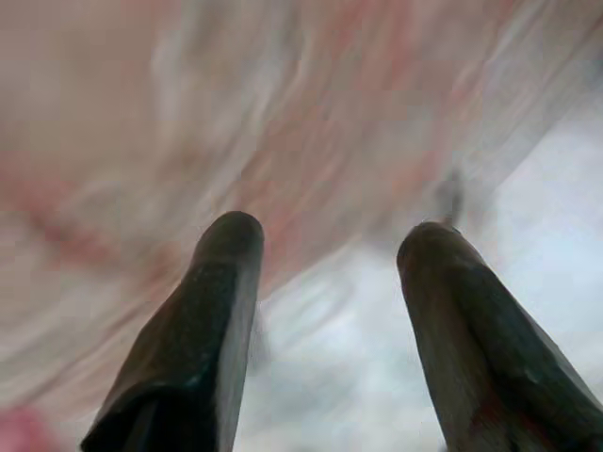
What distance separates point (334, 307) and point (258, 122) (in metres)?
0.571

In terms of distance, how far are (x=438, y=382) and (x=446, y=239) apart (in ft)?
0.108

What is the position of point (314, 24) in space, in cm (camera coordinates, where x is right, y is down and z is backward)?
(0.5, -10.3, -19.3)

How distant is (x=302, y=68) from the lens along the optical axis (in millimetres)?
213

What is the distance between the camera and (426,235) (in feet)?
0.315

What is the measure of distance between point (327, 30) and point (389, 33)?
58 millimetres

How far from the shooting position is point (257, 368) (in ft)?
2.453

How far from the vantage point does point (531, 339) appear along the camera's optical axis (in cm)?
6.0

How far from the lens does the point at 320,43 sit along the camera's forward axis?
0.206 m

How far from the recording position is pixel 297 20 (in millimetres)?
183

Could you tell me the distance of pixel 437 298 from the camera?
7.6 centimetres

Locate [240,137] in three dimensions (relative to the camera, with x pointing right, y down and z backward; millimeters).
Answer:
(-39, -54, -230)

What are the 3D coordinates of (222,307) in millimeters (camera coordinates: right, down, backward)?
(-14, 13, -64)

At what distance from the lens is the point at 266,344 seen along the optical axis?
0.760m

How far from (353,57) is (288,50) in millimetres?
57

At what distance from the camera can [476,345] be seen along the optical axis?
2.43 inches
